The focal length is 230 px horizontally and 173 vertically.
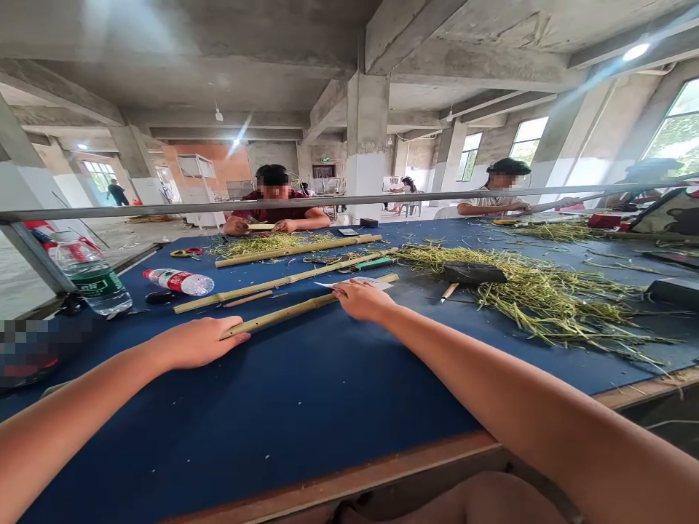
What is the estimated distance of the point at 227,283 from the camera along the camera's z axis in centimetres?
58.6

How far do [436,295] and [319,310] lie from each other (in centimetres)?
26.8

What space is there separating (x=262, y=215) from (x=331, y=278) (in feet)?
3.094

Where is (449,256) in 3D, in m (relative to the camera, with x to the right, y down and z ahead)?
(0.306, -0.025, 0.751)

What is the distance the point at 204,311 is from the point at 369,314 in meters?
0.355

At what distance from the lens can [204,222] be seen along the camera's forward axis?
193.27 inches

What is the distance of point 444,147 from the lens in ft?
25.457

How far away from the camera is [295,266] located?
2.312 feet

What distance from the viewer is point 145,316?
442 mm

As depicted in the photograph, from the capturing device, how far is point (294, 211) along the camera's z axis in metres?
1.435

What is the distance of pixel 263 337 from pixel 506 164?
212.2 centimetres

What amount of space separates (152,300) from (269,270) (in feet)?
0.976

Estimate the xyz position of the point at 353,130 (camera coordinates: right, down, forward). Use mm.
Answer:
(50, -2636, 3427)

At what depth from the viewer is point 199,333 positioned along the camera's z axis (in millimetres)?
304

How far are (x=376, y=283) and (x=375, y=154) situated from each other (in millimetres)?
4080

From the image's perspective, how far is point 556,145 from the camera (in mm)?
4856

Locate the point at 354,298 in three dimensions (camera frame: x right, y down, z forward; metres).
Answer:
(0.007, 0.088, 0.423)

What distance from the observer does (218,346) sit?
31.3 centimetres
